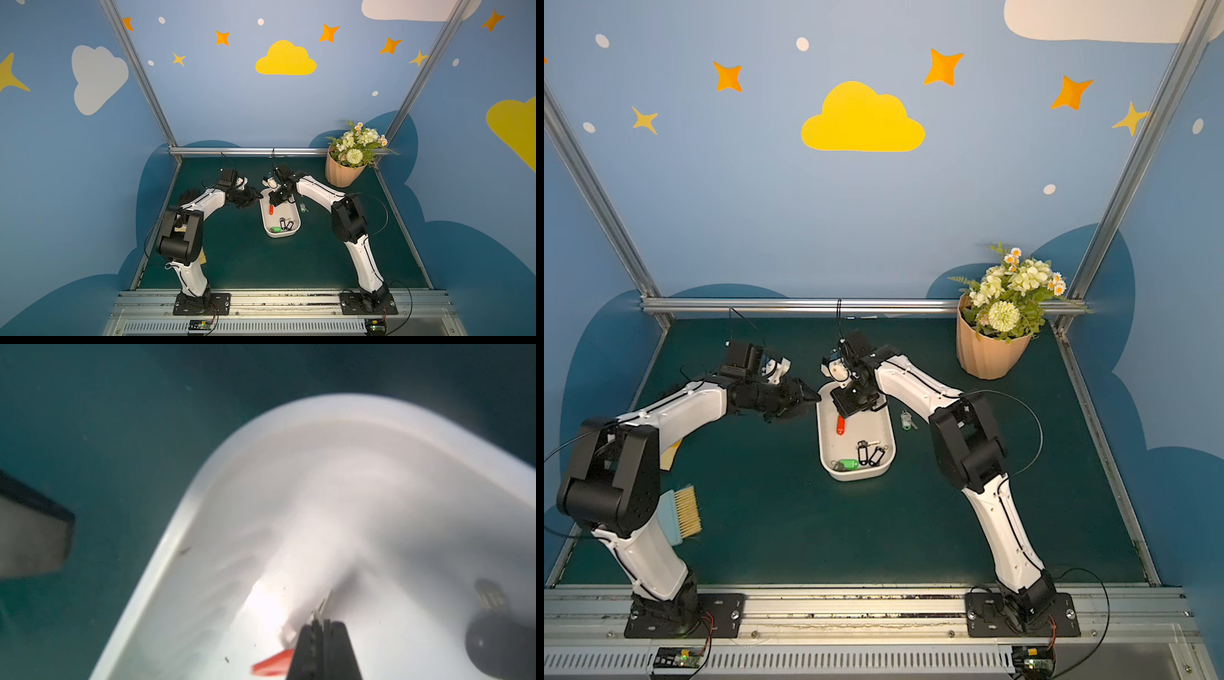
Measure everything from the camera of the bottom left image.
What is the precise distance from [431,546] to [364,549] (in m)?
0.027

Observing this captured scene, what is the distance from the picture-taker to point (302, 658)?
0.079m

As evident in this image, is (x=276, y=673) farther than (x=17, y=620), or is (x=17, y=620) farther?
(x=17, y=620)

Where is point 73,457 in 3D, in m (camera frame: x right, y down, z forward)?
(-0.121, -0.034, 0.198)

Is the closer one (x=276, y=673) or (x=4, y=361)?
(x=276, y=673)

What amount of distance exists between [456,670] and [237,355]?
16.7 cm

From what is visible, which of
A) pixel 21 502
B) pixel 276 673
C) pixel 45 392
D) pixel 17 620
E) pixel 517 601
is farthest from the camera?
pixel 17 620

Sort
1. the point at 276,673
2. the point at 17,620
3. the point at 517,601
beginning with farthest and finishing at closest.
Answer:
the point at 17,620 → the point at 276,673 → the point at 517,601

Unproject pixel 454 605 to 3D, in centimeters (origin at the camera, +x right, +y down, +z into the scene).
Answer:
(7.6, 3.5, 10.8)

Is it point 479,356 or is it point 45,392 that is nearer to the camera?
point 479,356

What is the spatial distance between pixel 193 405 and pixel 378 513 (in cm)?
11.1

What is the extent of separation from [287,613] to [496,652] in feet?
0.286

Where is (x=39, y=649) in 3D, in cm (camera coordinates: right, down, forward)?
(-15.4, 8.7, 22.8)

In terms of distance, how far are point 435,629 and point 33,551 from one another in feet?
0.440

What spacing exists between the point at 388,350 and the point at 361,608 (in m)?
0.106

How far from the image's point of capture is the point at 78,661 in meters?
0.213

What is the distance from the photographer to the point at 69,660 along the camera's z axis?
216 mm

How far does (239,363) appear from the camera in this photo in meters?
0.143

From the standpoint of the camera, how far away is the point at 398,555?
0.371ft

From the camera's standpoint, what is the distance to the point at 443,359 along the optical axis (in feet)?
0.340

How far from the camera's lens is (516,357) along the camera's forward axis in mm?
93

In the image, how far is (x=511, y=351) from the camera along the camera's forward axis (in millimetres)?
94

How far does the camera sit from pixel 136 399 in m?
0.173
